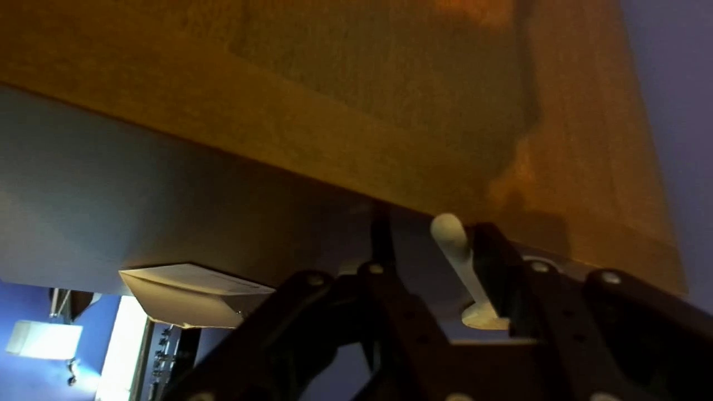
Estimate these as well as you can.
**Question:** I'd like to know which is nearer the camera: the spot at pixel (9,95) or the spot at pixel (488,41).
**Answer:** the spot at pixel (9,95)

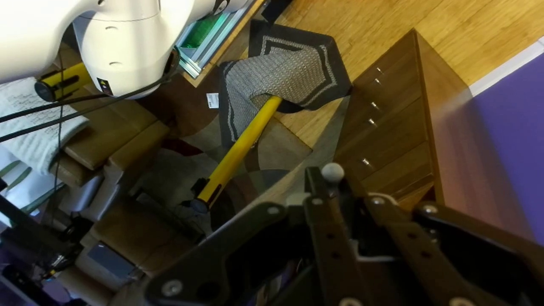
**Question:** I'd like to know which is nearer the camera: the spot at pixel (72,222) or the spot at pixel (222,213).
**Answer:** the spot at pixel (72,222)

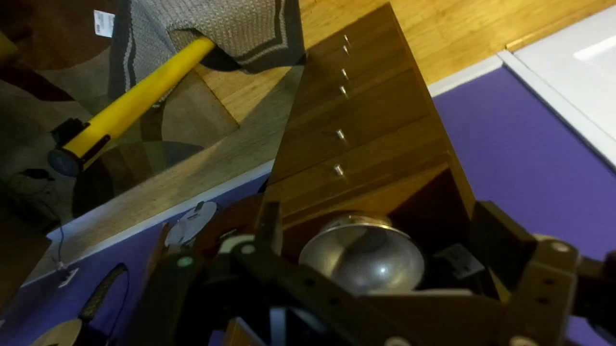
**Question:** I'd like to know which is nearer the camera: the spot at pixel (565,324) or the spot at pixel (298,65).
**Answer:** the spot at pixel (565,324)

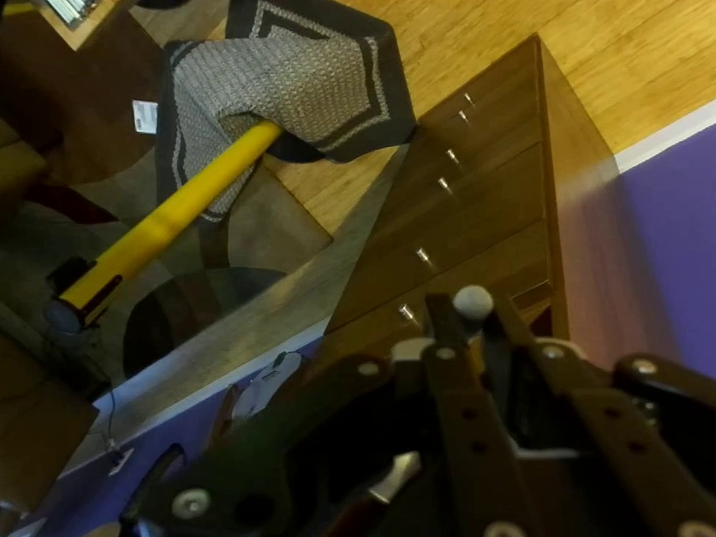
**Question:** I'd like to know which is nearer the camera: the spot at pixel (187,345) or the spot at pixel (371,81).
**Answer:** the spot at pixel (371,81)

